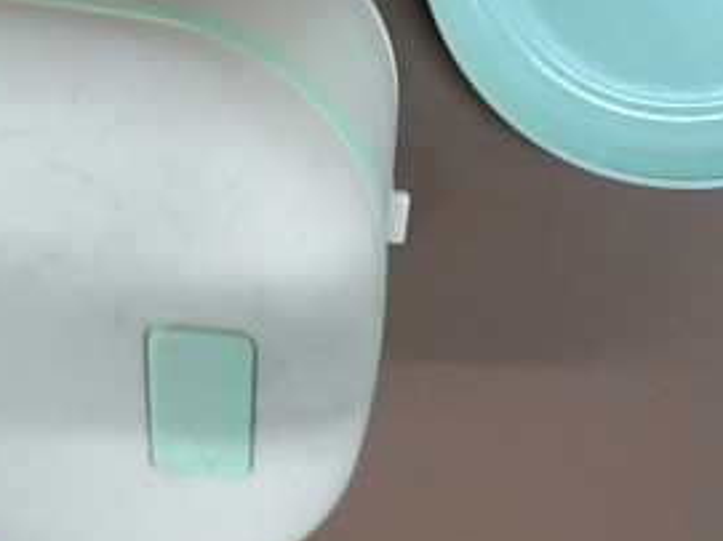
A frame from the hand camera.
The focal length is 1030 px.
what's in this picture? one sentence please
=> a close view of a pale, rounded appliance with mint green trim and a green rectangular button, next to part of a round teal dish on a brown surface.
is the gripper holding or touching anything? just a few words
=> nothing that can be seen
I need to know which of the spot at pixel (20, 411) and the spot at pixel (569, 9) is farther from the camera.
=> spot at pixel (569, 9)
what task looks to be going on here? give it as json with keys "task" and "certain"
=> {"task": "unclear, possibly something with the rounded appliance", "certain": false}
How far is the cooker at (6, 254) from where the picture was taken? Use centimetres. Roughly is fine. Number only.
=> 23
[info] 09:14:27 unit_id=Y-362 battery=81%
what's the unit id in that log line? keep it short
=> Y-362
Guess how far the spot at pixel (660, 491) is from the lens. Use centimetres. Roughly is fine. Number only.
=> 48
